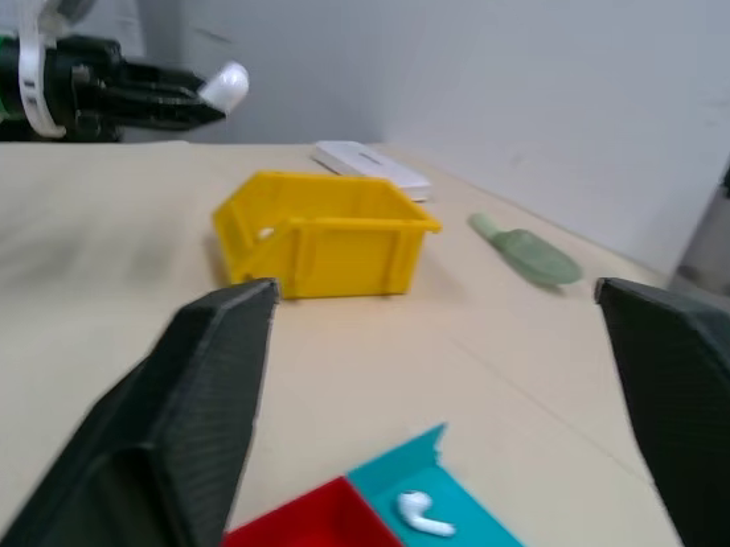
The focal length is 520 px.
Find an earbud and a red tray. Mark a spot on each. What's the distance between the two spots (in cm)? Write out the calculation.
Earbud: at (414, 504), depth ≈ 28.1 cm
Red tray: at (328, 527), depth ≈ 25.8 cm
Offset across the image ≈ 4.4 cm
Depth offset = 28.1 - 25.8 = 2.3 cm
Straight-line distance = sqrt(offset across the image^2 + depth offset^2) = sqrt(4.4^2 + 2.3^2) = 5.0 cm
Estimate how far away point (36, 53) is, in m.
0.314
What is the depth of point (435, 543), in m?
0.270
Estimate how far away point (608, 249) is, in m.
0.777
